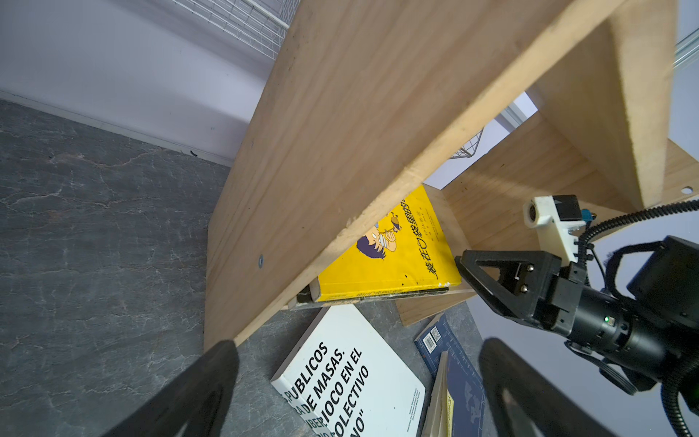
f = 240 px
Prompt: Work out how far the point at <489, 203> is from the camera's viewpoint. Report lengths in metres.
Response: Approximately 0.437 m.

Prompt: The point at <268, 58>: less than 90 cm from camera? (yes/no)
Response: Yes.

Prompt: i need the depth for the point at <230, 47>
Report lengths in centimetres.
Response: Approximately 37.3 cm.

